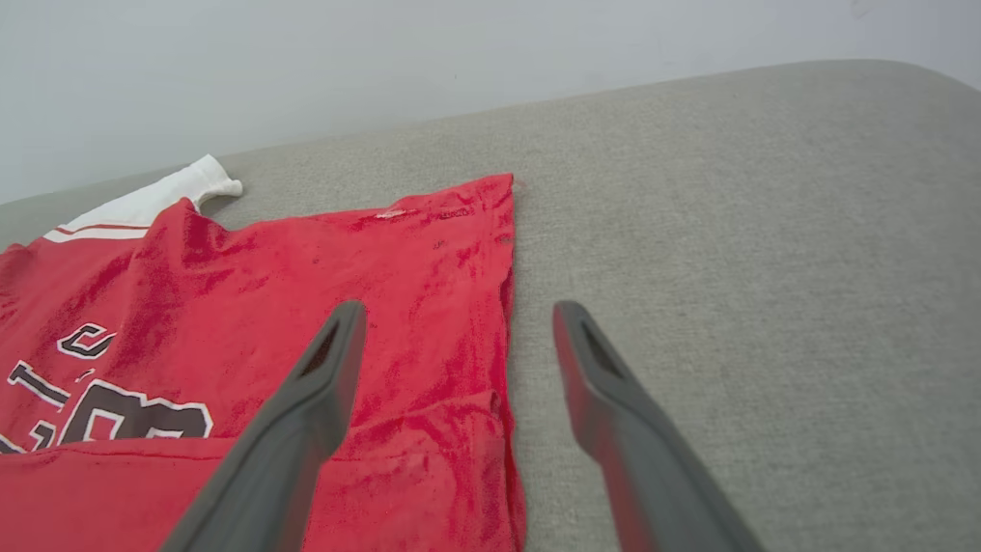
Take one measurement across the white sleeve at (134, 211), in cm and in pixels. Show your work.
Actual span ≈ 13.5 cm
Edges: (61, 242), (226, 174)
Apparent span = √((226 - 61)² + (242 - 174)²) = 178 px
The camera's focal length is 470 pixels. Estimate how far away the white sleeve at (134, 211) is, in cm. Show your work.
Distance = focal length · actual span / apparent span = 470 · 13.5 / 178 = 35.6 cm
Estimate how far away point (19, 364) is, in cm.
26.3
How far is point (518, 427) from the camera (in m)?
0.189
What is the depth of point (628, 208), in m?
0.265
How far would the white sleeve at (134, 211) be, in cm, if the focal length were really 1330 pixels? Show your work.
Distance = focal length · actual span / apparent span = 1330 · 13.5 / 178 = 100.9 cm
